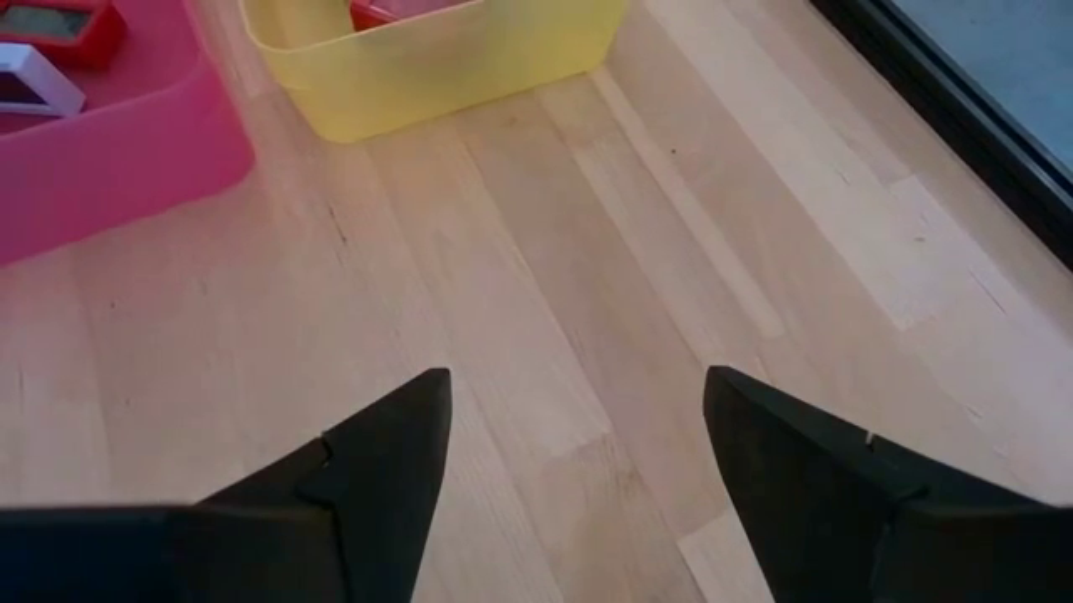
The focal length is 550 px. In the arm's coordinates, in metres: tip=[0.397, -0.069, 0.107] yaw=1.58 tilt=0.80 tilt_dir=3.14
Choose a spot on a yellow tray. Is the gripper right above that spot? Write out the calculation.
Yellow tray: at (389, 76)
Where the gripper would land: (556, 475)
Gap right in the picture ≈ -0.077 m
Gap up in the picture ≈ 0.171 m
Picture right, in the arm's axes = (cos(yaw), sin(yaw)) = (cos(1.58), sin(1.58)) = (-0.009, 1.000)
Picture up, in the arm's axes = (-sin(yaw), cos(yaw)) = (-1.000, -0.009)
Move = gap right × picture right + gap up × picture up = -0.077 × (-0.009, 1.000) + 0.171 × (-1.000, -0.009) = (-0.170, -0.079) m
Target = tip + move = (0.397, -0.069) + (-0.170, -0.079) = (0.227, -0.148) m
Distance to move = √((-0.170)² + (-0.079)²) = 0.187 m
Lined up (within 0.02 m)? 0.187 ≥ 0.02, so no
